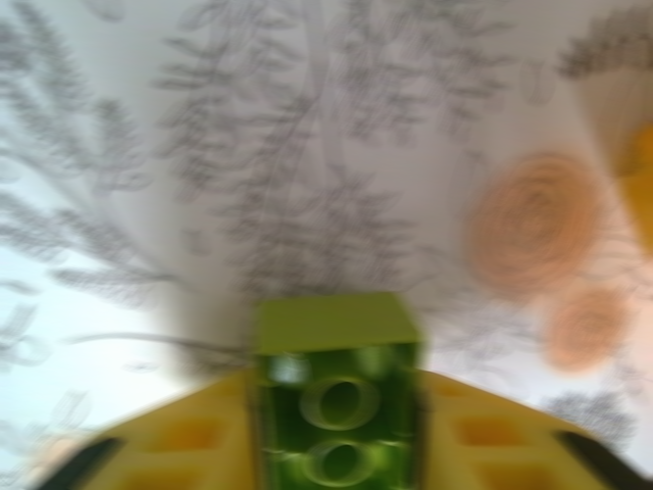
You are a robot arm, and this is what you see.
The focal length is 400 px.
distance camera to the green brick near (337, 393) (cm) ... 8.0
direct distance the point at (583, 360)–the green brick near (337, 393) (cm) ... 8.9
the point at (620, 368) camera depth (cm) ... 12.8
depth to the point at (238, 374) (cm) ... 8.7
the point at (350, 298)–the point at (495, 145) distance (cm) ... 4.9
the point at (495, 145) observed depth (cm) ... 9.3
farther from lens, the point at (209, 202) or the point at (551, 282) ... point at (551, 282)
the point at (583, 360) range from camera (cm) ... 12.3
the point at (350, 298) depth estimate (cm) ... 8.9
